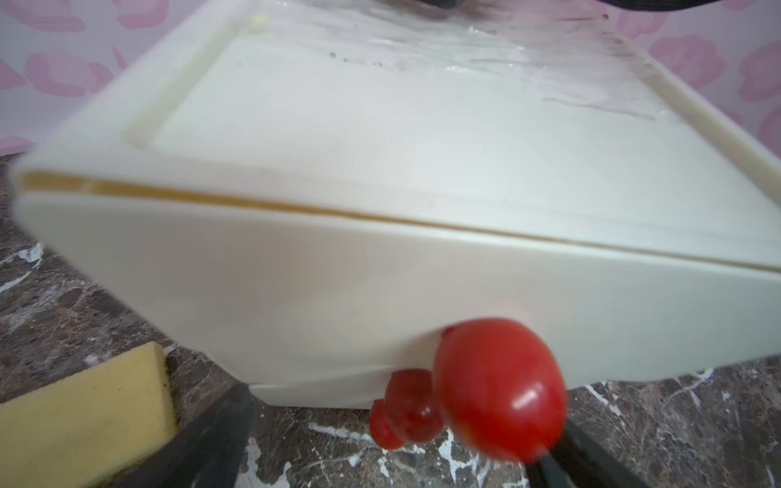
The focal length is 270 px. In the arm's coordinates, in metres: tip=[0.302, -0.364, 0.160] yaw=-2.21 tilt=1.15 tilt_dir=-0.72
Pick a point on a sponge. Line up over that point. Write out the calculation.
Sponge: pixel (85, 425)
Going straight down, the gripper lands at: (349, 441)
Offset right in the picture ~ -0.172 m
Offset up in the picture ~ 0.004 m
Picture right, in the arm's axes = (cos(yaw), sin(yaw)) = (cos(-2.21), sin(-2.21)) = (-0.597, -0.803)
Picture up, in the arm's axes = (-sin(yaw), cos(yaw)) = (0.803, -0.597)
Move = offset right * picture right + offset up * picture up = -0.172 * (-0.597, -0.803) + 0.004 * (0.803, -0.597) = (0.106, 0.136) m
New position = tip + move = (0.302, -0.364) + (0.106, 0.136) = (0.408, -0.228) m
Length of the move = sqrt(0.106**2 + 0.136**2) = 0.172 m
Lined up before moving (within 0.02 m)? 0.172 >= 0.02, so no
